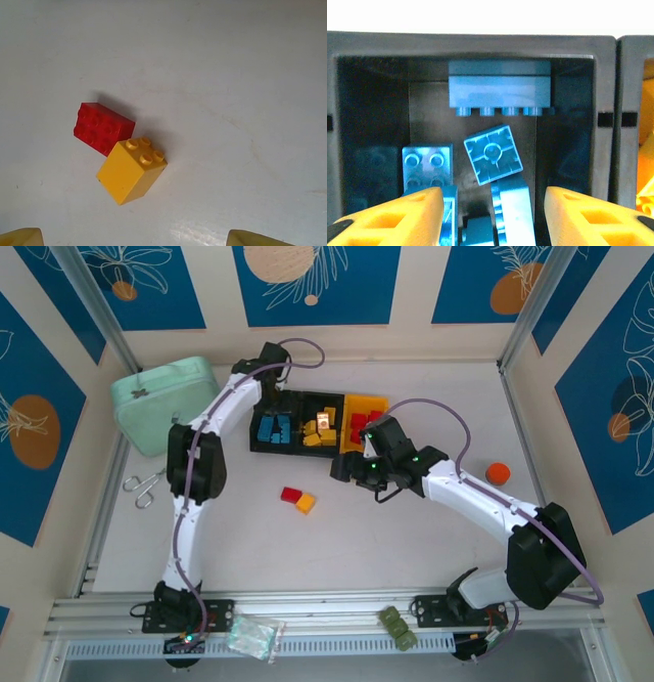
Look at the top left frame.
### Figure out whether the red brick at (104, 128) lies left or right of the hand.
Left, that's it.

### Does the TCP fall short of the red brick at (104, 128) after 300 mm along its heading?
Nope

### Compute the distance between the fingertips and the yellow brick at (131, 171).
That's about 127 mm.

